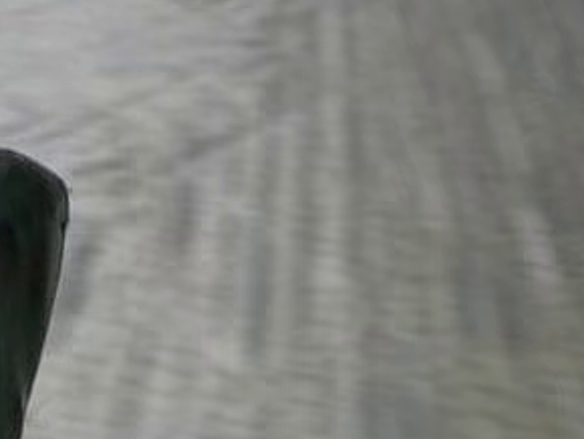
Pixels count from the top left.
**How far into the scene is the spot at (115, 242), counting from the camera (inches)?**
22.1 in

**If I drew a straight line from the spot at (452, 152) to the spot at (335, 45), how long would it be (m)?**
0.177 m

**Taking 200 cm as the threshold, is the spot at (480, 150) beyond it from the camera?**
Nope

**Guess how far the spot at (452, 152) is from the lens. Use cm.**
66.5 cm

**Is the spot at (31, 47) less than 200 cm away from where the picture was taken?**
Yep

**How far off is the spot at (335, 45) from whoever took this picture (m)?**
0.771 m

